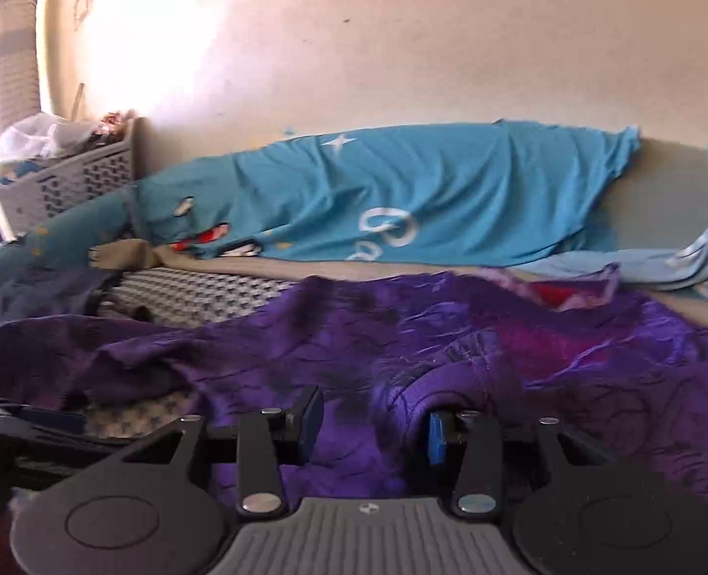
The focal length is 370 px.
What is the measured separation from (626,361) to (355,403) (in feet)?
0.662

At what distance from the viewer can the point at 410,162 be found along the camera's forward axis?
0.396 m

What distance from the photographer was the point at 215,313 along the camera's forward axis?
0.416 m

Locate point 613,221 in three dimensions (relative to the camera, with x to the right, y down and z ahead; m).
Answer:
(0.255, -0.070, 0.293)

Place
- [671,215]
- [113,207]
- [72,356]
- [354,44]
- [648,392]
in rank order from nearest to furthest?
[648,392] → [671,215] → [72,356] → [354,44] → [113,207]

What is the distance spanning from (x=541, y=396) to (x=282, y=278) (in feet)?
1.156

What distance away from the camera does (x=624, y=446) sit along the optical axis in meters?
0.155

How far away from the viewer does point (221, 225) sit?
1.880ft

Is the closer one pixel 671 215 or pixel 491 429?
pixel 491 429

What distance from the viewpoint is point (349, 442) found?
212 millimetres

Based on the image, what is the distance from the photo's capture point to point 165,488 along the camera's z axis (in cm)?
5.4

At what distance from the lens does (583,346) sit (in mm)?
238

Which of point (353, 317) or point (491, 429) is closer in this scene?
point (491, 429)

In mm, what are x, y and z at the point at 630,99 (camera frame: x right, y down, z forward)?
(325, -234, 301)

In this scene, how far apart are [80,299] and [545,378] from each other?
0.479m

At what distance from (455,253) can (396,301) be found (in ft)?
0.331

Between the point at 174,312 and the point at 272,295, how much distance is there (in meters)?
0.135

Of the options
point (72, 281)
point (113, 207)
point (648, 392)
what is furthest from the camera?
point (113, 207)

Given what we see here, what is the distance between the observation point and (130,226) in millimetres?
659

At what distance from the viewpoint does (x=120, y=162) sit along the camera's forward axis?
717 mm

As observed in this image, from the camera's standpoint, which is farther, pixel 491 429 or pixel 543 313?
pixel 543 313

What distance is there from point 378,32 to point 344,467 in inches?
20.22

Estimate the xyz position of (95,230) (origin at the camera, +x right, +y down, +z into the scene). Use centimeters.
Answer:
(-51.4, -12.1, 59.2)
